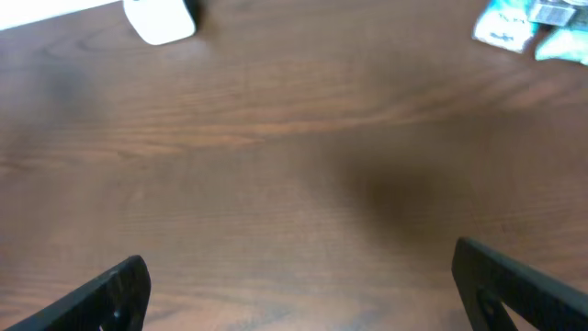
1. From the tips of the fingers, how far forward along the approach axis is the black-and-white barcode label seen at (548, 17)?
10.1 inches
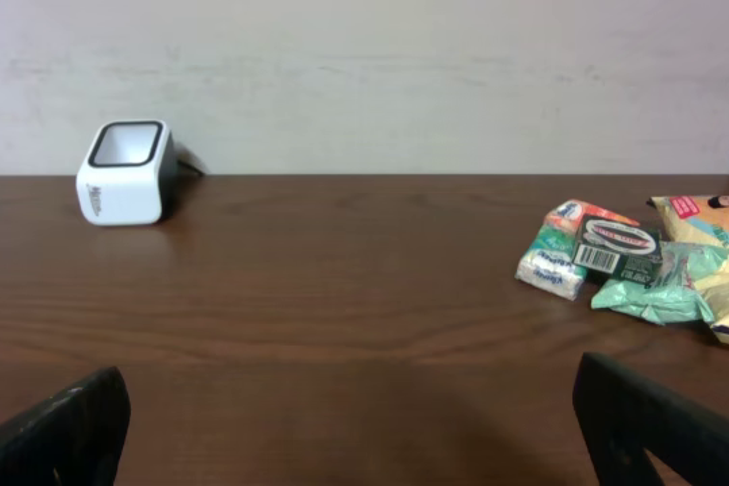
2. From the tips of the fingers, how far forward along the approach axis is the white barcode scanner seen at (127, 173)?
14.9 inches
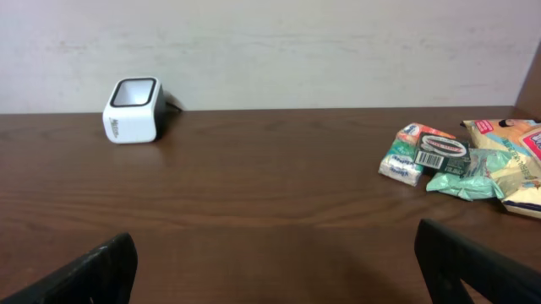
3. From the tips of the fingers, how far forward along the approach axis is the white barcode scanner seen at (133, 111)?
14.9 inches
